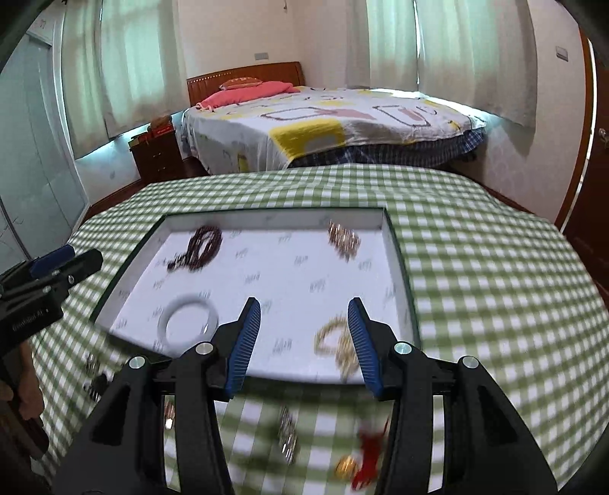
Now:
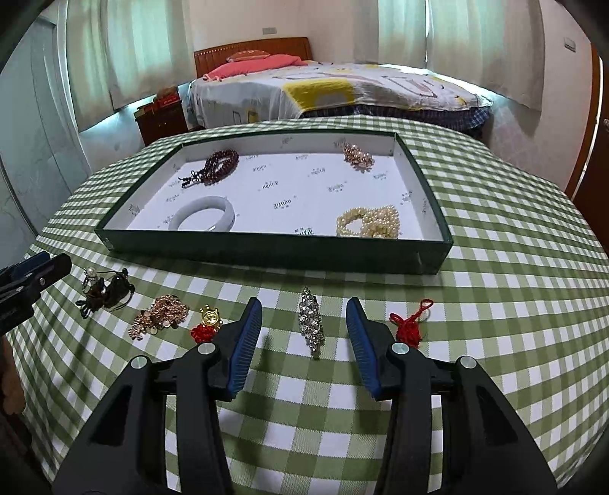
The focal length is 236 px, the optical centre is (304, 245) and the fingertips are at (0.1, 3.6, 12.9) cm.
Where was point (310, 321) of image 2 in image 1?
[288, 439]
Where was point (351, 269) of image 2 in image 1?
[326, 387]
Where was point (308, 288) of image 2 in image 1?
[287, 407]
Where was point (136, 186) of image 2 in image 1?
[124, 267]
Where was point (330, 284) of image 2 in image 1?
[306, 401]
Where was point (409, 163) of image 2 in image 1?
[395, 252]
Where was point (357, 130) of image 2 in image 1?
[343, 207]
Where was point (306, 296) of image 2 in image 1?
[285, 416]
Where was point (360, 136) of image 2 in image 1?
[346, 213]
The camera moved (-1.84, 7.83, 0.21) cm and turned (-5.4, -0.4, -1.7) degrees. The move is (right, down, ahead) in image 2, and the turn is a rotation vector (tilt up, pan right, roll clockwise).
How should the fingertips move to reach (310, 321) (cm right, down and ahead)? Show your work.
Same point in image 1: (288, 439)
Lens distortion: too large to triangulate
Depth ~ 13.7 cm
Right of the camera ~ 0.3 cm
Down from the camera ~ 4.6 cm
Offset = (right, down, depth) - fingertips = (0.3, 4.6, 13.7) - (0.1, 3.6, 12.9) = (0.2, 1.0, 0.8) cm
Between the fingers? maybe
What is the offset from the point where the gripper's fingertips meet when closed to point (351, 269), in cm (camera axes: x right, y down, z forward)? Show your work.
Same point in image 1: (326, 387)
Lens distortion: too large to triangulate
Depth ~ 16.1 cm
Right of the camera = (x - centre x) * depth / focal length = (351 - 304) * 16.1 / 236 = 3.2 cm
Down from the camera = (y - centre y) * depth / focal length = (269 - 245) * 16.1 / 236 = 1.6 cm
Offset = (right, down, depth) - fingertips = (3.2, 1.6, 16.1) - (0.1, 3.6, 12.9) = (3.1, -2.0, 3.2) cm
Between the fingers? no
